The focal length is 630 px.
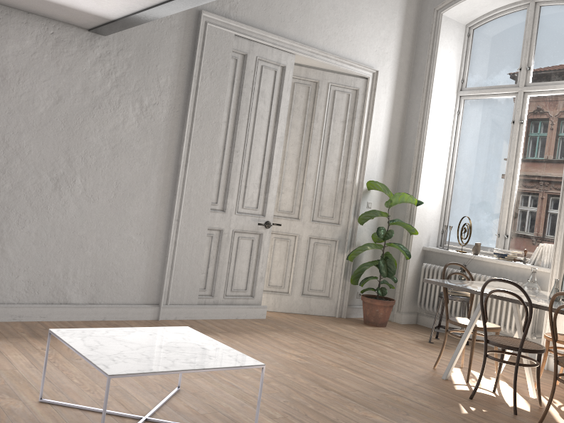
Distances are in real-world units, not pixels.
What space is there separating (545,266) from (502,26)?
2.92 metres

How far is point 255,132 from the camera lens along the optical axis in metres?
6.48

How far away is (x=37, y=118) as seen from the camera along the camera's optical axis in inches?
203

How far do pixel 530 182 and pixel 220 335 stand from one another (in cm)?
378

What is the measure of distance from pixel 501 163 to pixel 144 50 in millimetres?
4155

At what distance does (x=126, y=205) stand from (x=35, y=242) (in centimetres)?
82

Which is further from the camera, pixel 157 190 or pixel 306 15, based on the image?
pixel 306 15

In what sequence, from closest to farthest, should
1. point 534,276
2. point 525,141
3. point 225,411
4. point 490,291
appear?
point 225,411 < point 490,291 < point 534,276 < point 525,141

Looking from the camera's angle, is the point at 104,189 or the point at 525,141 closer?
the point at 104,189

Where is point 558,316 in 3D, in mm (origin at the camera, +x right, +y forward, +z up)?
(2632, 5936, -1001)

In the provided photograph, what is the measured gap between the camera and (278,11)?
254 inches

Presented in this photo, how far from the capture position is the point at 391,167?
7.66m

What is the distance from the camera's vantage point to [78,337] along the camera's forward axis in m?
3.39

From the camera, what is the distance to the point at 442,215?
7.72 m

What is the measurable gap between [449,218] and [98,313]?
14.1ft

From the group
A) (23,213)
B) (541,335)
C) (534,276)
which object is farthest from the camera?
(541,335)

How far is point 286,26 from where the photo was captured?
21.4ft

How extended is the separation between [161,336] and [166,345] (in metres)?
0.19

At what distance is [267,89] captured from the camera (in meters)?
6.51

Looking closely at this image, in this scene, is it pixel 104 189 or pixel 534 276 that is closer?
pixel 534 276

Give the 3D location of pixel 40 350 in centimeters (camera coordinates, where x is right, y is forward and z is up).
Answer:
(-167, 445, -96)

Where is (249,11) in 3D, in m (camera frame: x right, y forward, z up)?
(-0.32, 6.25, 2.00)

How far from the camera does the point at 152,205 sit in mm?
5834
